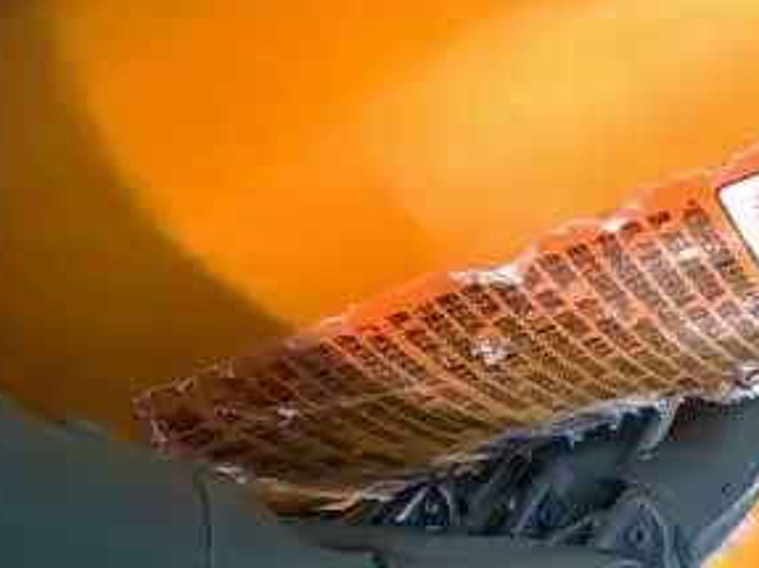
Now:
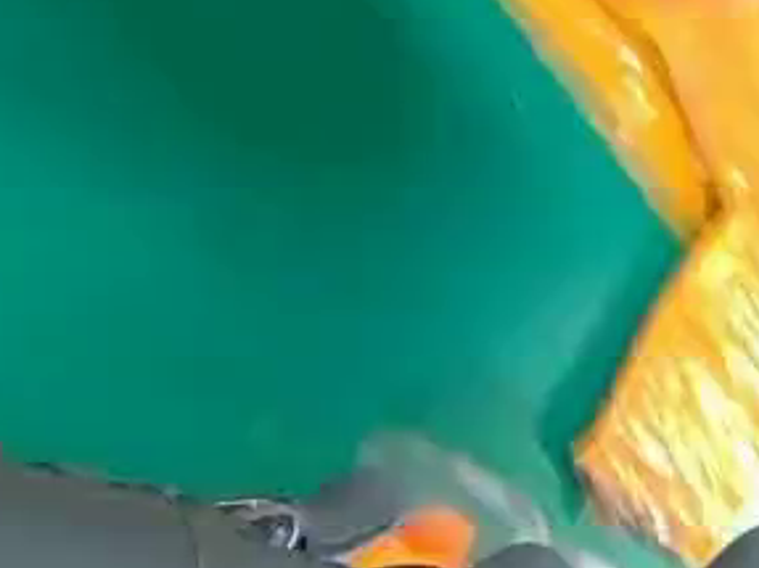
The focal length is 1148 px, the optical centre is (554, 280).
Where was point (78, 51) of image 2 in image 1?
out of view
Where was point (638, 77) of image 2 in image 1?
out of view
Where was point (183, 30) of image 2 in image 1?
out of view
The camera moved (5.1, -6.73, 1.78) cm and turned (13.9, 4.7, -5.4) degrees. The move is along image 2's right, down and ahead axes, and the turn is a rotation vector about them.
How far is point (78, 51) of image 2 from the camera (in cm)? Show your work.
In image 1: out of view, so can't triangulate
Depth by eye ≈ 25.9 cm
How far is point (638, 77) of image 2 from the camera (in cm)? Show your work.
In image 1: out of view, so can't triangulate
Depth by eye ≈ 39.8 cm
